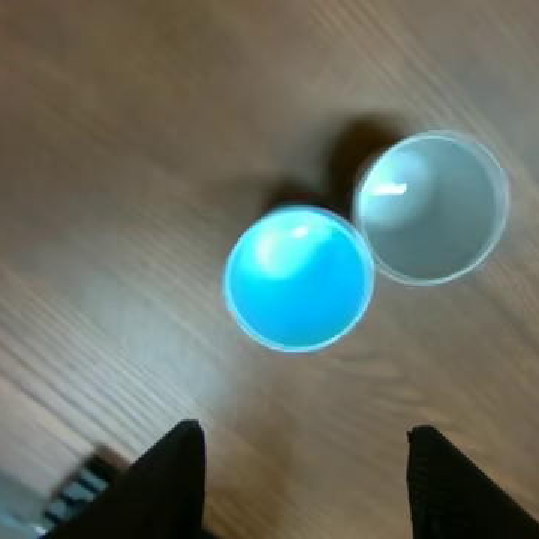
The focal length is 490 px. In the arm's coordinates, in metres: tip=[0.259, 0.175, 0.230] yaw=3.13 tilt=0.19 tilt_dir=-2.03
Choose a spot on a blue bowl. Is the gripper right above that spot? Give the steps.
Blue bowl: at (300, 267)
Spot straight below the gripper: (282, 245)
Offset right in the picture ≈ 0.009 m
Offset up in the picture ≈ -0.013 m
Picture right, in the arm's axes = (cos(yaw), sin(yaw)) = (cos(3.13), sin(3.13)) = (-1.000, 0.012)
Picture up, in the arm's axes = (-sin(yaw), cos(yaw)) = (-0.012, -1.000)
Move = offset right × picture right + offset up × picture up = 0.009 × (-1.000, 0.012) + (-0.013) × (-0.012, -1.000) = (-0.009, 0.013) m
New position = tip + move = (0.259, 0.175) + (-0.009, 0.013) = (0.250, 0.188) m
Distance to move = √((-0.009)² + 0.013²) = 0.016 m
Lined up (within 0.02 m)? 0.016 < 0.02, so yes
